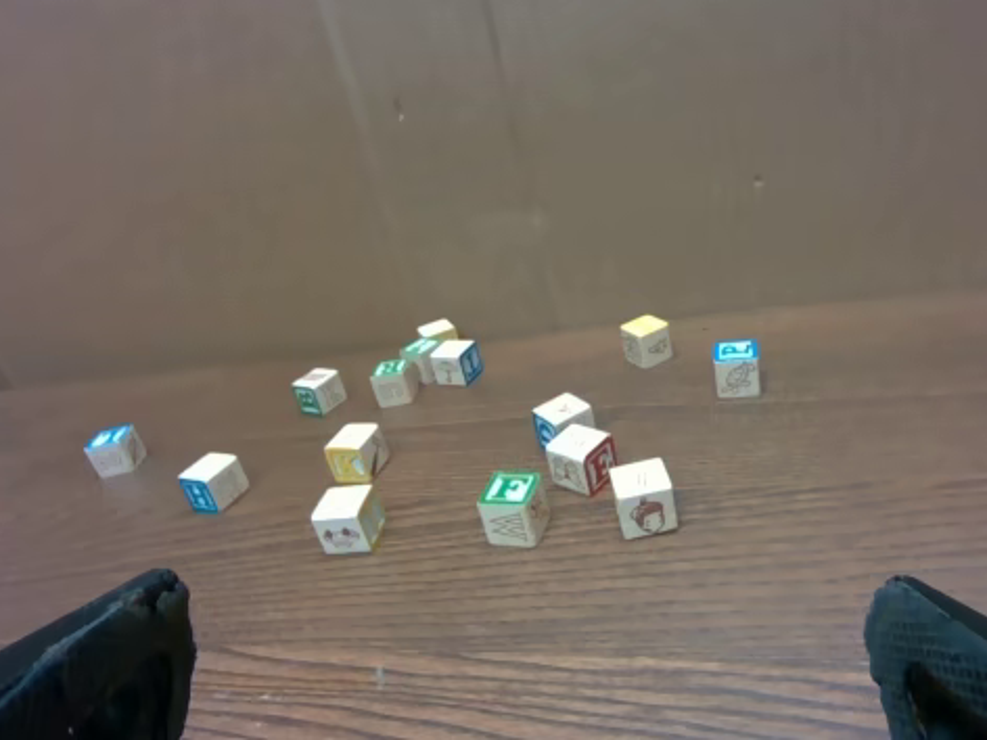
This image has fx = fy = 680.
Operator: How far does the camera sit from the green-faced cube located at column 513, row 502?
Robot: 14.8 in.
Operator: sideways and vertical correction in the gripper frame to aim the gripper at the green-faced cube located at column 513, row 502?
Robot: 0.8 in left, 6.2 in down.
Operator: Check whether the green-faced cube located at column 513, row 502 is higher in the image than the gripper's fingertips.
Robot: Yes.
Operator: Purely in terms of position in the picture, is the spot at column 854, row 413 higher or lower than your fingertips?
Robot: Higher.
